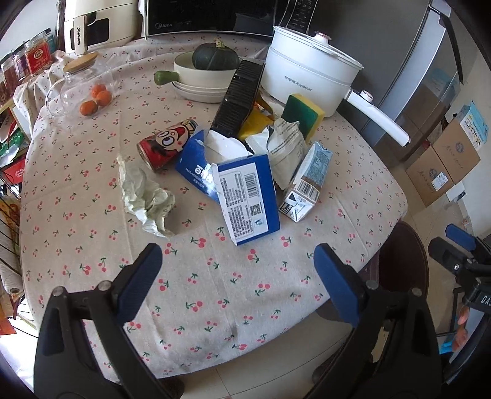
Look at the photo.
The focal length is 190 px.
Query: Is the crumpled tissue more or less of a hazard to an arm working on the right side of the view than to one on the left?
a. less
b. more
Result: a.
Query: Which side of the sponge, right or left, should a spoon go if it must sit between the sponge and the squash in the picture?
a. right
b. left
Result: b.
Query: Which side of centre, right or left, is the only one the crumpled tissue is present in?
a. left
b. right
Result: a.
